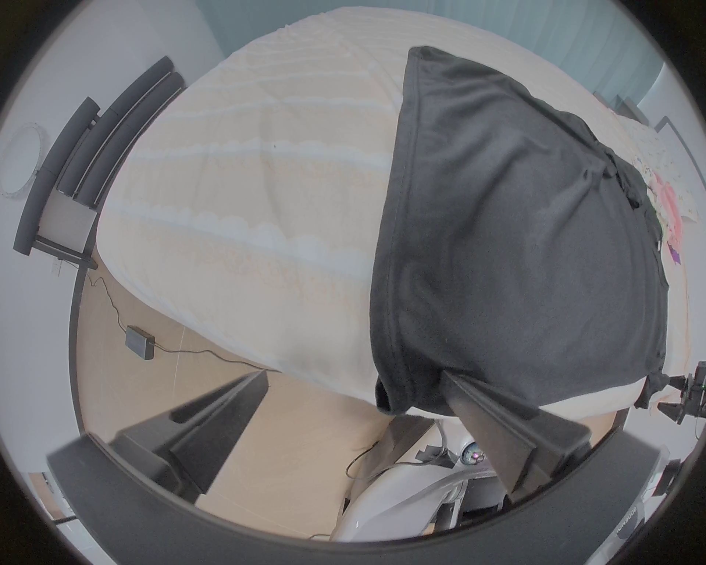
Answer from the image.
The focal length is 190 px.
(1) What depth does the camera see the surface at (407, 177) at?
Solution: 0.110 m.
(2) How far does the surface at (439, 414) lie from the point of view of this shot?
Solution: 0.091 m.
(3) How much distance separates the camera from the surface at (436, 284)?
Solution: 0.098 m.
